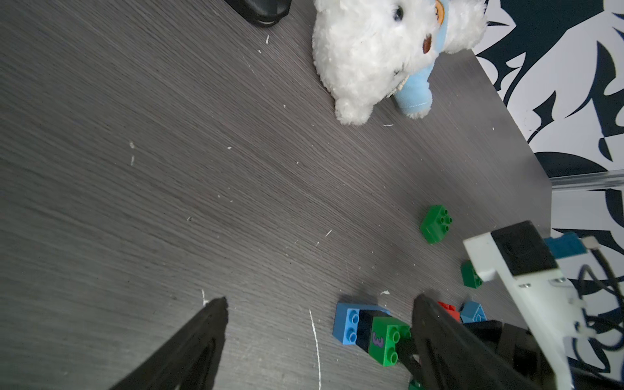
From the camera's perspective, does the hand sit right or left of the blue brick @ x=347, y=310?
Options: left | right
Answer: left
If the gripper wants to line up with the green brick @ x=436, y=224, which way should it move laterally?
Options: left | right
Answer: right
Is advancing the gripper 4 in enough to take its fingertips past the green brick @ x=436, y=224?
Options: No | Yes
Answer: No
